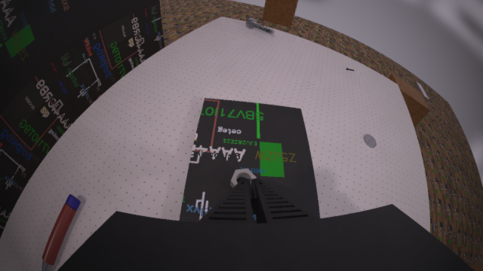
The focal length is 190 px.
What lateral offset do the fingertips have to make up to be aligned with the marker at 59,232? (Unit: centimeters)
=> Left by 18 centimeters.
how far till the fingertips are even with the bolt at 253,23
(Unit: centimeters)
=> Approximately 31 centimeters.
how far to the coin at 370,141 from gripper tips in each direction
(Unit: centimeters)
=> Right by 18 centimeters, up by 1 centimeter, forward by 9 centimeters.
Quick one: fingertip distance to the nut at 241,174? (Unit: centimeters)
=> Approximately 3 centimeters.
